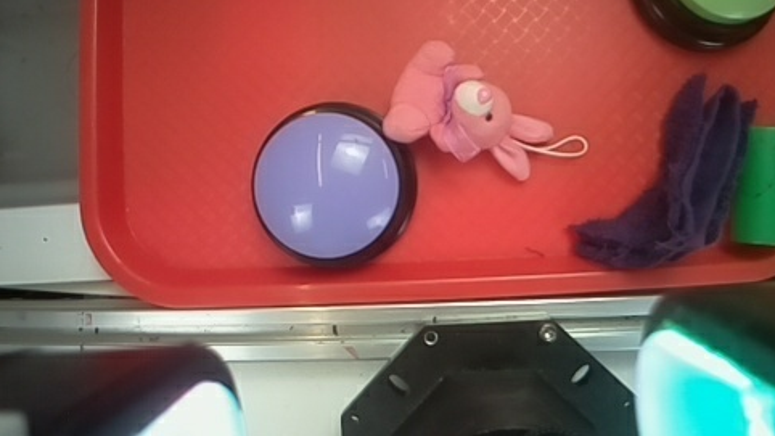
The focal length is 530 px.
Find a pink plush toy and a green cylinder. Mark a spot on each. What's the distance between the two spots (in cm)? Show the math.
Pink plush toy: pixel (460, 115), depth ≈ 25.8 cm
Green cylinder: pixel (762, 185), depth ≈ 26.6 cm
Difference in the image plane ≈ 15.9 cm
Depth difference = 26.6 − 25.8 = 0.8 cm
Total distance = √(difference in the image plane² + depth difference²) = √(15.9² + 0.8²) = 15.9 cm
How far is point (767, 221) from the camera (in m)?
0.264
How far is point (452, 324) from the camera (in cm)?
27.8
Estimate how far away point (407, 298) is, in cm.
28.0
